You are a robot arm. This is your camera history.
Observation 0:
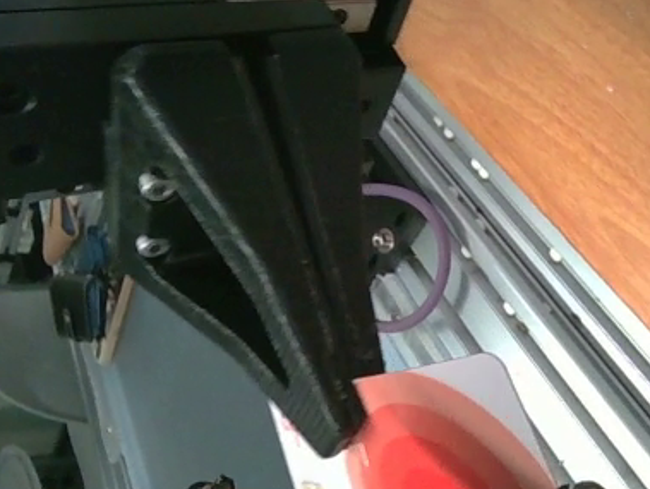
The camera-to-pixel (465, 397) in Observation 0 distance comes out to 10 cm.
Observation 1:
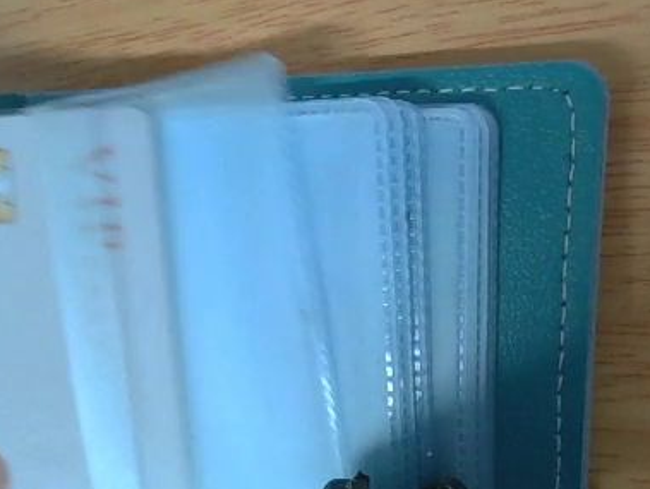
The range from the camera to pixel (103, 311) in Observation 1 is 11 cm.
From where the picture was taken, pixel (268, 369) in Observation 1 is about 10 cm away.
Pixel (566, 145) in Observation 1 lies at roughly 8 cm from the camera.
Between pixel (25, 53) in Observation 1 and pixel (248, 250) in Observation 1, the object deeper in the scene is pixel (25, 53) in Observation 1.
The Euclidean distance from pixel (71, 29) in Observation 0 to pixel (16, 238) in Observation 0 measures 123 cm.
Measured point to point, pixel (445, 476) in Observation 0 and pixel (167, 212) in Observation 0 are 8 cm apart.
